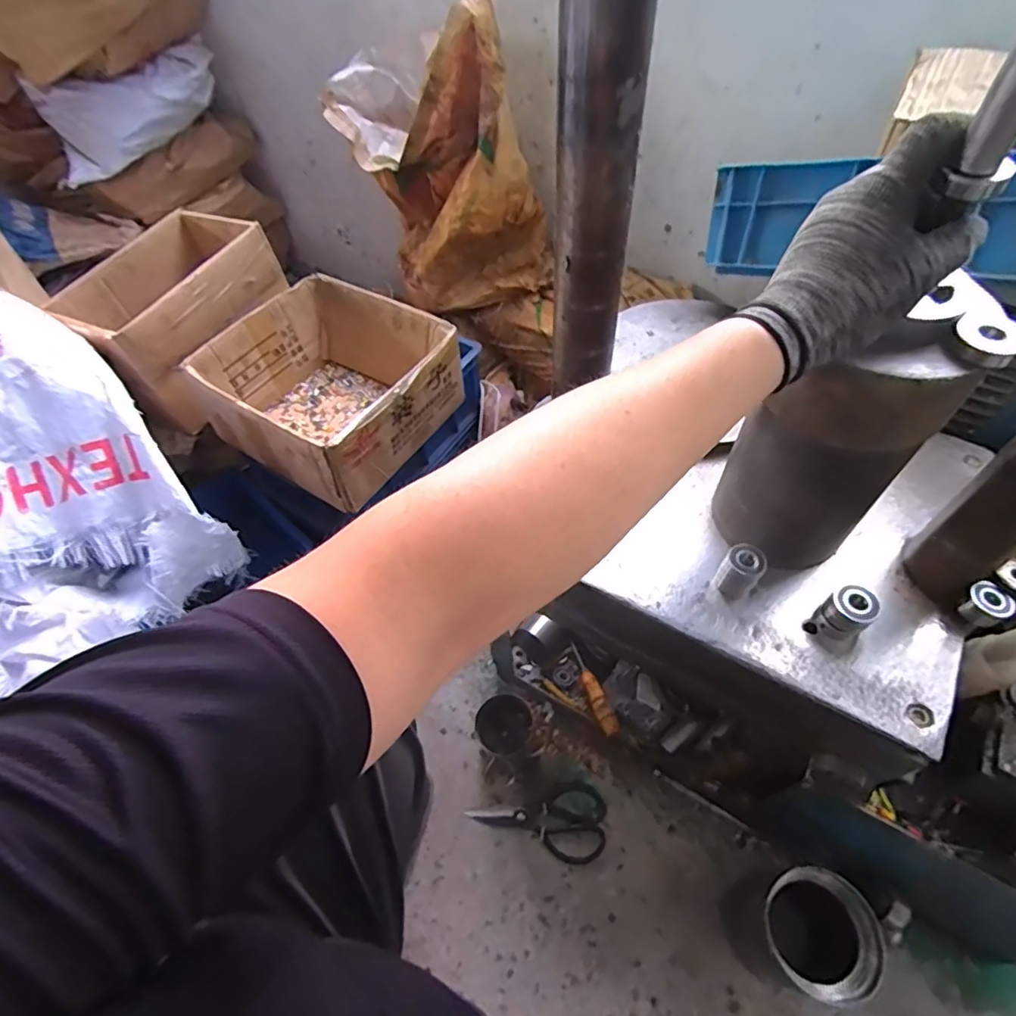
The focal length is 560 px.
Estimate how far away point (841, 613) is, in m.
0.49
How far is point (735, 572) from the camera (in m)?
0.52
